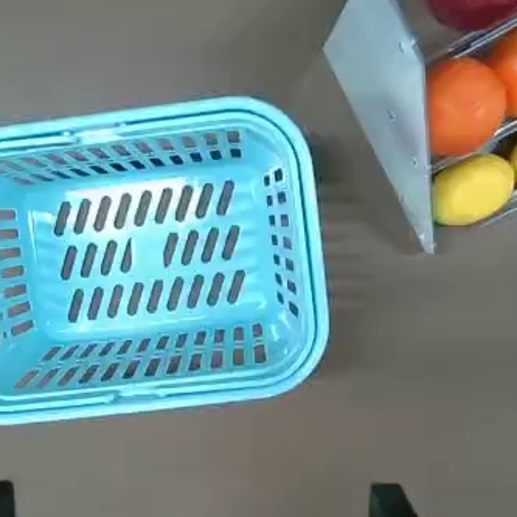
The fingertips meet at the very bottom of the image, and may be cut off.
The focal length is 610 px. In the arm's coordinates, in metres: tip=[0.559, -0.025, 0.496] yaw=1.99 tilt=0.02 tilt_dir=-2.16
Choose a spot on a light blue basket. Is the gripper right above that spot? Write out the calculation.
Light blue basket: at (111, 128)
Going straight down, the gripper lands at: (234, 295)
Offset right in the picture ≈ -0.090 m
Offset up in the picture ≈ 0.147 m
Picture right, in the arm's axes = (cos(yaw), sin(yaw)) = (cos(1.99), sin(1.99)) = (-0.407, 0.913)
Picture up, in the arm's axes = (-sin(yaw), cos(yaw)) = (-0.913, -0.407)
Move = offset right · picture right + offset up · picture up = -0.090 · (-0.407, 0.913) + 0.147 · (-0.913, -0.407) = (-0.098, -0.142) m
Target = tip + move = (0.559, -0.025) + (-0.098, -0.142) = (0.461, -0.167) m
Distance to move = √((-0.098)² + (-0.142)²) = 0.173 m
Lined up (within 0.02 m)? 0.173 ≥ 0.02, so no
